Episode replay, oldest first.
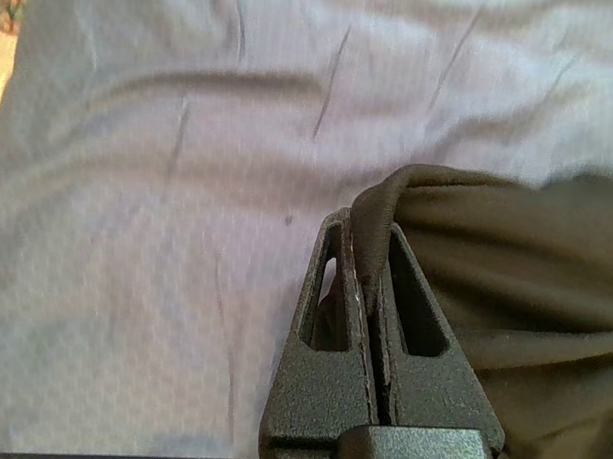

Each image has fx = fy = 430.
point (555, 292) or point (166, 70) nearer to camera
point (555, 292)

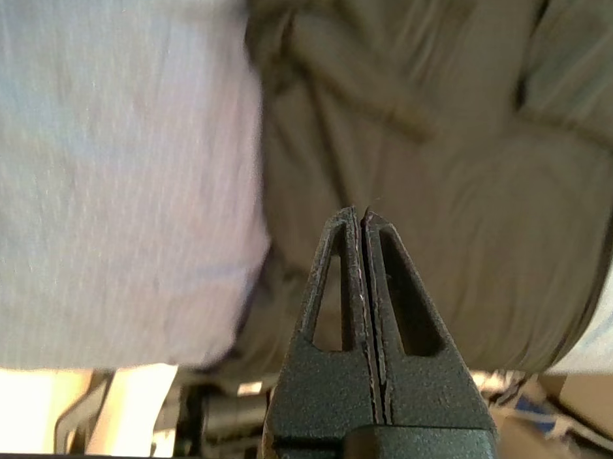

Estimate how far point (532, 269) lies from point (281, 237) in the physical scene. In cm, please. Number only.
26.3

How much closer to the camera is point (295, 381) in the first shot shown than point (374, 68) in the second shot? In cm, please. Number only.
20.4

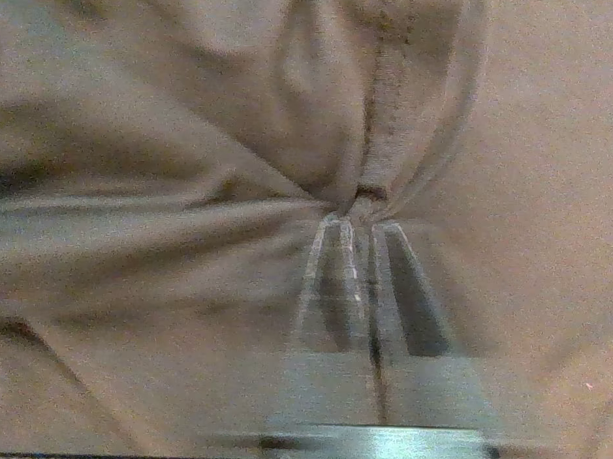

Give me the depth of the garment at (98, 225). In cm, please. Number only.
11.6

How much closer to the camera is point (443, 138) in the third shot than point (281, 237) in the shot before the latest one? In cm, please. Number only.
16.3

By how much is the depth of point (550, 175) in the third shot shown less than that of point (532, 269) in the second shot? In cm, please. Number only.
27.6

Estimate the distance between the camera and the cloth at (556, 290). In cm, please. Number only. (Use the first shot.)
19.3

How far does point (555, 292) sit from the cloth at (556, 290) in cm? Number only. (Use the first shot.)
0.2

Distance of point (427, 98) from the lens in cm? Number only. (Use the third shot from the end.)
24.3

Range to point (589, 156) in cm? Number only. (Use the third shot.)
12.3

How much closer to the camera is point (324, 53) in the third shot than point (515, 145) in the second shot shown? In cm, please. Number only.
24.3

